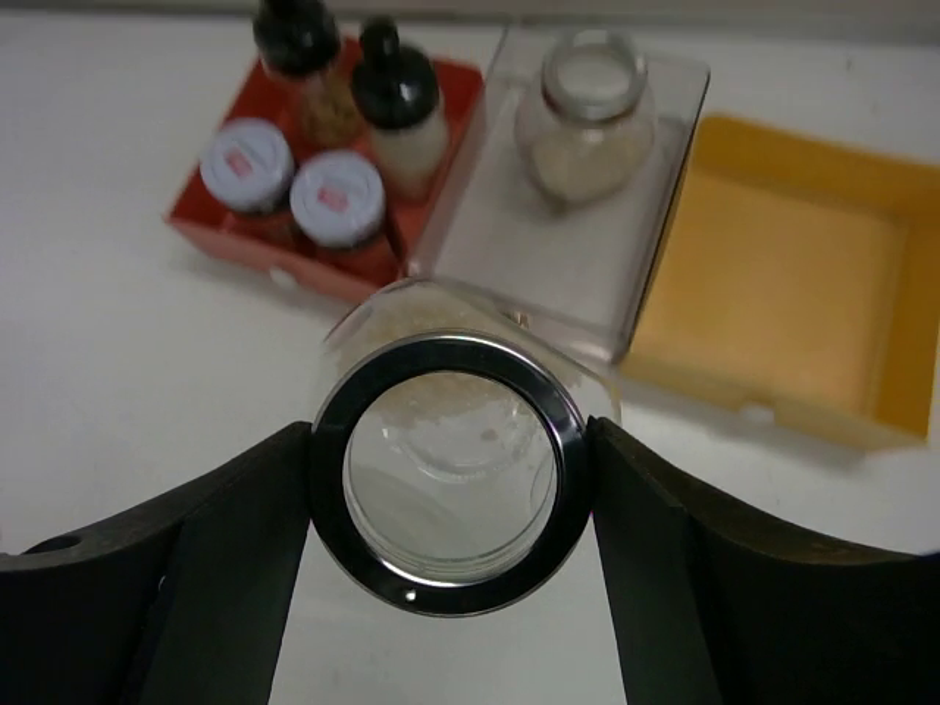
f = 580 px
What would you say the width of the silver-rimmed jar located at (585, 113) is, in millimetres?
Approximately 99 mm.
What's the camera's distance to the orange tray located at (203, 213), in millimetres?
Looks like 455 mm.
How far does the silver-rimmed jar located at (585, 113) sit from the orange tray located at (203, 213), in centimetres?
It's about 30.0 cm.
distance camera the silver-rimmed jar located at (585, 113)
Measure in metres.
It's 0.374 m away.
